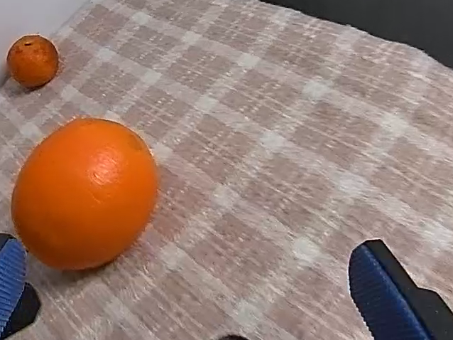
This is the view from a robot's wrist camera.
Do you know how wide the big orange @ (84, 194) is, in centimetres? 6
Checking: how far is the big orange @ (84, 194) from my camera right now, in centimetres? 18
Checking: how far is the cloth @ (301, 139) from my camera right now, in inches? 9
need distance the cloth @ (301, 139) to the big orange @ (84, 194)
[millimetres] 110
